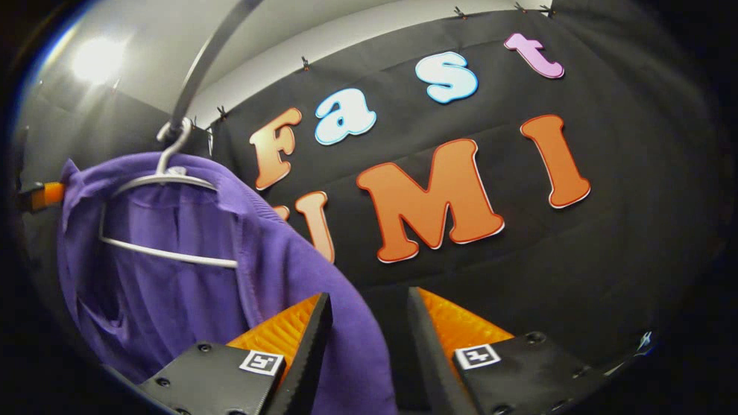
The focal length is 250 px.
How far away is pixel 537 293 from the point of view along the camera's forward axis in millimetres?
483

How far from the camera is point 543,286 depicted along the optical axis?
0.48 meters

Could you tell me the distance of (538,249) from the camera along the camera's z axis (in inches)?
19.48

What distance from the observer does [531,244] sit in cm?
50.2

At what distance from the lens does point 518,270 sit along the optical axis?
50.7 centimetres

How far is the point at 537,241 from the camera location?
49.7 cm

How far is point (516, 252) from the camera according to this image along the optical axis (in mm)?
514

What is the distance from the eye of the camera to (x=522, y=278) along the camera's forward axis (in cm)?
50.1
